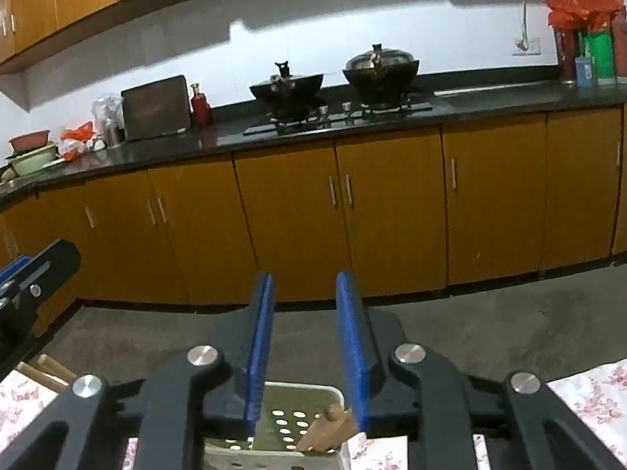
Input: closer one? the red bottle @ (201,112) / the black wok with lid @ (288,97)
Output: Closer: the black wok with lid
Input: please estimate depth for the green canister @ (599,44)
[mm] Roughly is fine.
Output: 1304 millimetres or so.
